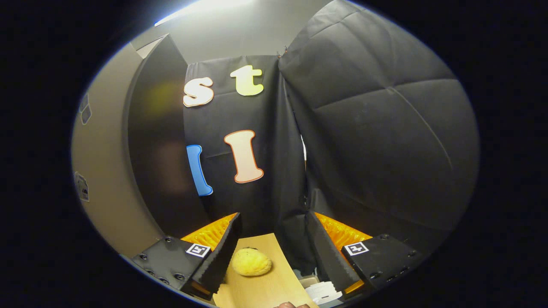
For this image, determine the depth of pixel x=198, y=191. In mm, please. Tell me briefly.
Roughly 599 mm.

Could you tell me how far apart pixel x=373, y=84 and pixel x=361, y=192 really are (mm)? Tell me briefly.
Estimated: 372 mm.

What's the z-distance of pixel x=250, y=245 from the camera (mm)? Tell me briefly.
596 mm from the camera.

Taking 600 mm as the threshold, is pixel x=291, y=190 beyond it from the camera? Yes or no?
Yes

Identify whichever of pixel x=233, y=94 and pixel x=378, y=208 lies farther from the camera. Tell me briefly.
Farther: pixel x=233, y=94

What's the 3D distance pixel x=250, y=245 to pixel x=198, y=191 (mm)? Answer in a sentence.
It comes to 432 mm.

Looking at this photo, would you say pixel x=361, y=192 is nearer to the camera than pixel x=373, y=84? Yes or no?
No

